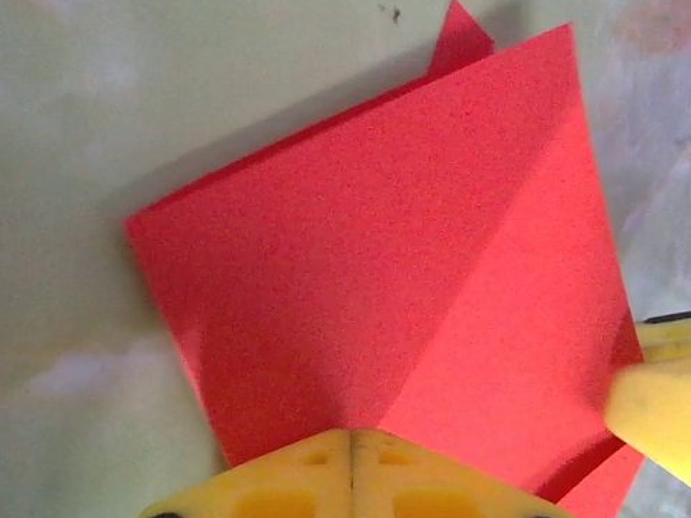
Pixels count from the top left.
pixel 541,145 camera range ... 11.2cm
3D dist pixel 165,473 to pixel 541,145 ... 9.1cm
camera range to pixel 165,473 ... 7.6cm
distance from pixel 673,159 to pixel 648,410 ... 12.8cm
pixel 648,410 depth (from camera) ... 12.4cm
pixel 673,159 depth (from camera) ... 21.1cm
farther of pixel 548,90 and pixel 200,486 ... pixel 548,90
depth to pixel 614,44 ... 15.5cm
